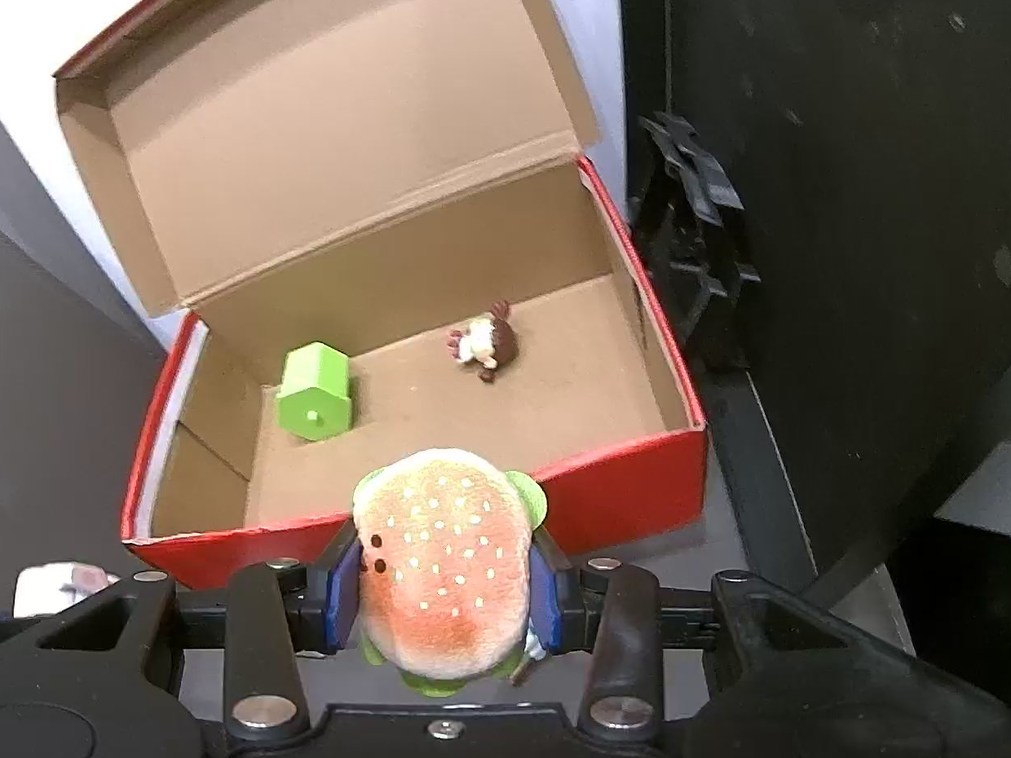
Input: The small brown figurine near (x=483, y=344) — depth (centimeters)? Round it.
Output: around 41 cm
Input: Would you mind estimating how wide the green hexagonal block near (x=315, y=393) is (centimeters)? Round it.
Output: around 6 cm
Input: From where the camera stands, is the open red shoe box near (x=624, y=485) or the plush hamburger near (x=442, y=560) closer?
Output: the plush hamburger
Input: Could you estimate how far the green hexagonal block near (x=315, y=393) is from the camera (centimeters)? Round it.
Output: around 42 cm
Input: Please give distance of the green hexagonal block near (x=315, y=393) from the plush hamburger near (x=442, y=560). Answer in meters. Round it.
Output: around 0.31 m
